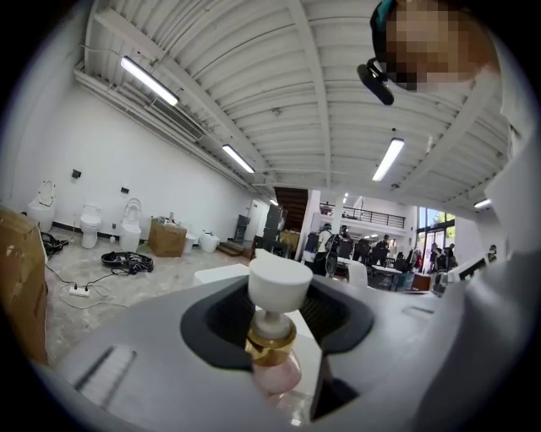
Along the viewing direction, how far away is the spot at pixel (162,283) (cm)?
Its depth is about 128.8 cm.

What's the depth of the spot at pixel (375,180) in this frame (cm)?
Around 215.5 cm.

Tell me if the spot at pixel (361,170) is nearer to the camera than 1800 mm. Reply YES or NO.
NO

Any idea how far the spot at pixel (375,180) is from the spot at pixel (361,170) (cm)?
Estimated: 44.1 cm.

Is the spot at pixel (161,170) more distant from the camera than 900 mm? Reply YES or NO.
YES

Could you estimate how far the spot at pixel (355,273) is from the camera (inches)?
It's 61.3 in away.

